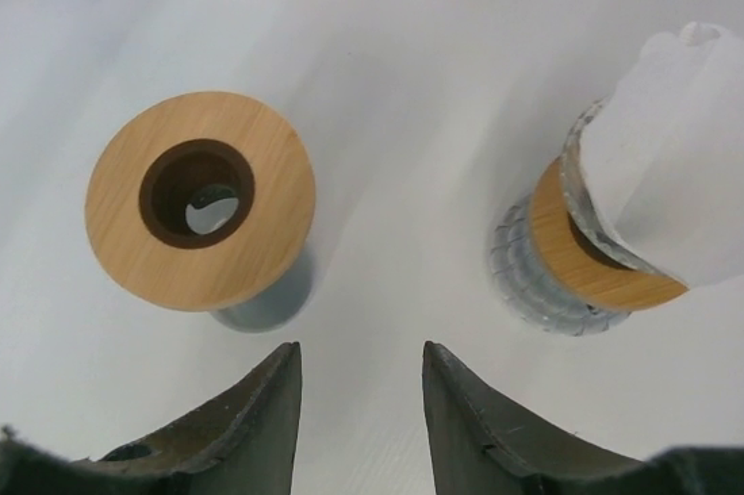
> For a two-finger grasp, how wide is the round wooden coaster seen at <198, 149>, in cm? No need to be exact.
Roughly 12 cm.
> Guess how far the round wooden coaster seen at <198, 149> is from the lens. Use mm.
The depth is 275 mm.
